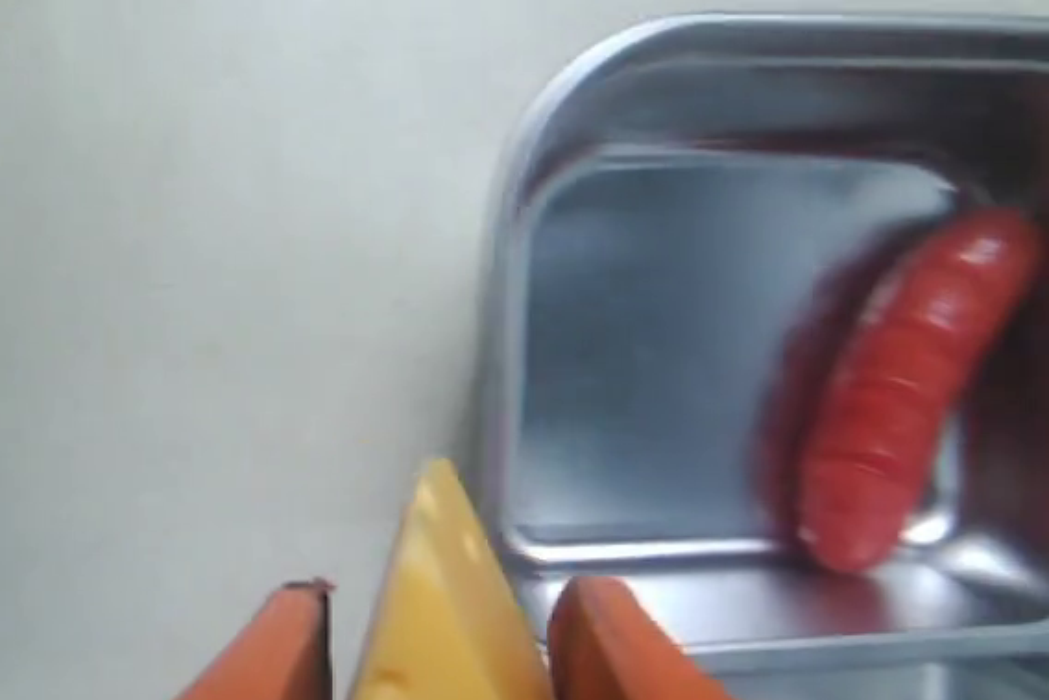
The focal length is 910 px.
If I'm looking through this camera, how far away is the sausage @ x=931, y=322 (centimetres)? Estimated at 21.5 centimetres.
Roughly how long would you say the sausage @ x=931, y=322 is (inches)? 3.7 inches.
